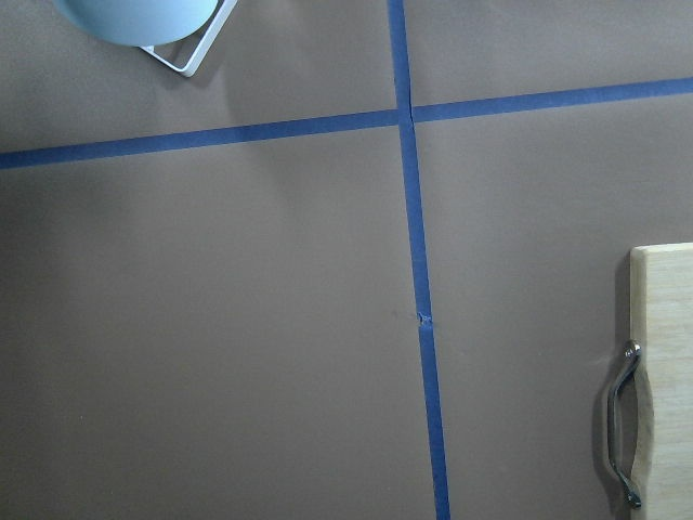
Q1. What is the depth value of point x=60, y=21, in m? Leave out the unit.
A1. 0.308

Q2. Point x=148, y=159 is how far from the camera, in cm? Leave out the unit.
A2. 31.9

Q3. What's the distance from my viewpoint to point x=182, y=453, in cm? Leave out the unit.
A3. 34.3

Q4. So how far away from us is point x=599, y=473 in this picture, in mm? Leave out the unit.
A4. 350

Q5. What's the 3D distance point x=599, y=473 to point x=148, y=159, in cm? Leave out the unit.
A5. 37.0

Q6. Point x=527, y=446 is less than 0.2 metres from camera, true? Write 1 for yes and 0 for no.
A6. 0

